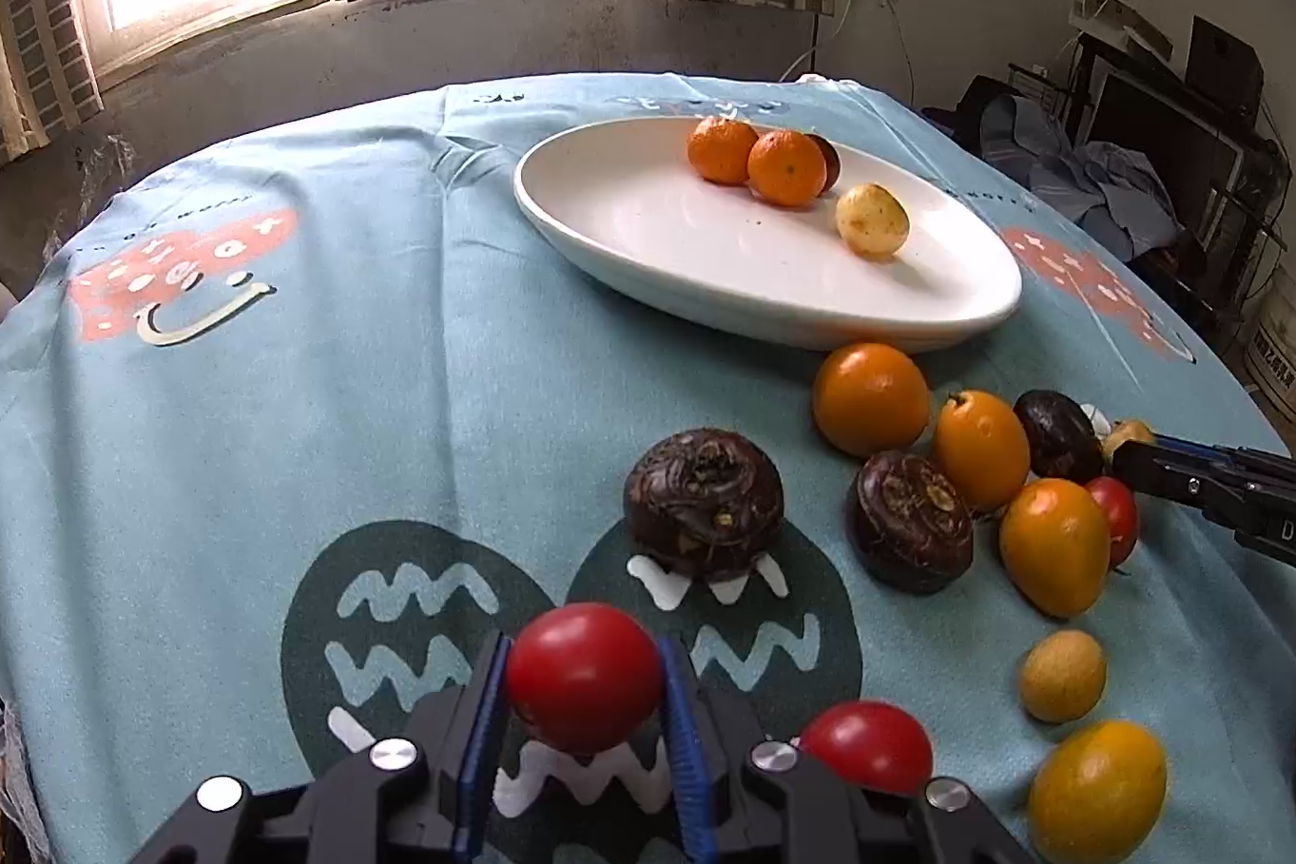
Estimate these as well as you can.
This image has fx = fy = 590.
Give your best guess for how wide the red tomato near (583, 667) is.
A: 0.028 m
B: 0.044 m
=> A: 0.028 m
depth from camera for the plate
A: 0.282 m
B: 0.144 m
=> A: 0.282 m
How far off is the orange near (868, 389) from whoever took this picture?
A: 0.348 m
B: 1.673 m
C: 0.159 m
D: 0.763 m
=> C: 0.159 m
